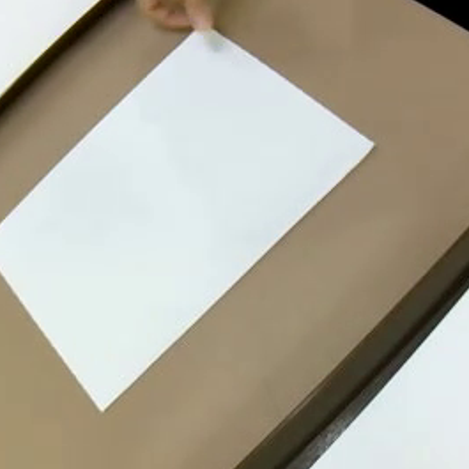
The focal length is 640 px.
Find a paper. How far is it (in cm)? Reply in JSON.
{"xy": [216, 153], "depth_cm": 51.4}
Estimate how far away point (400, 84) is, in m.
0.476
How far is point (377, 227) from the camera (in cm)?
45.3
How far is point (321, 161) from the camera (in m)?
0.481
